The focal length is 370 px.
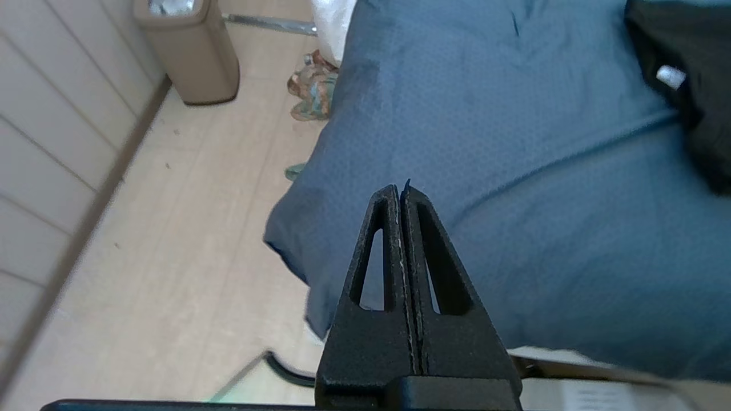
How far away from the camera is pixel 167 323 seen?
2.847 feet

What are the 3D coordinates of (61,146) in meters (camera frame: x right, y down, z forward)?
(-0.713, -0.141, 0.869)

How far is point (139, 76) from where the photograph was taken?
1.084 metres

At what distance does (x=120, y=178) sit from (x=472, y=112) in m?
1.083

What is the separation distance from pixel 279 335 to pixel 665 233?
2.492 feet

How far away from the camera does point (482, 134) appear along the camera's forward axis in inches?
13.44

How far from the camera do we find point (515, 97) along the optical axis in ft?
1.188

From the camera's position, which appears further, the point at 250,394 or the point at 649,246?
the point at 250,394

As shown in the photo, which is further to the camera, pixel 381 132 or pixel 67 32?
pixel 67 32

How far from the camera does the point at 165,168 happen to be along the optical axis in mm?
1100

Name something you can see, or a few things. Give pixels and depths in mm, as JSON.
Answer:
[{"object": "garment", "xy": [693, 85], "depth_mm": 343}]

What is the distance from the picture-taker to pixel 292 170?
1097 millimetres

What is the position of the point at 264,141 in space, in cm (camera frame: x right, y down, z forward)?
(-31.3, -20.4, 115.4)

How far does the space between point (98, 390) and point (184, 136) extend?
71.9 cm

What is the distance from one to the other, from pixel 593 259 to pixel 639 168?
0.093m

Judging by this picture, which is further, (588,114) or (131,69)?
(131,69)

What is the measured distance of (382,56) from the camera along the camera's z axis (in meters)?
0.373

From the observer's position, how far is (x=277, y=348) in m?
0.843
